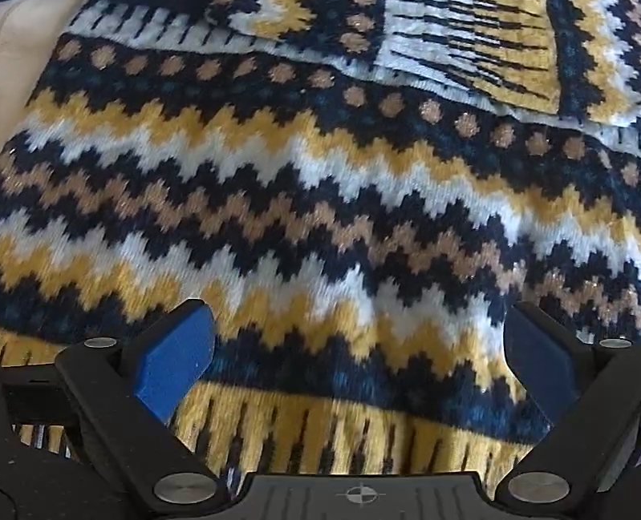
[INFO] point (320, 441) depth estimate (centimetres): 19.9
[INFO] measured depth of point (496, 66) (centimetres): 25.5
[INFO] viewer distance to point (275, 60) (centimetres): 24.4
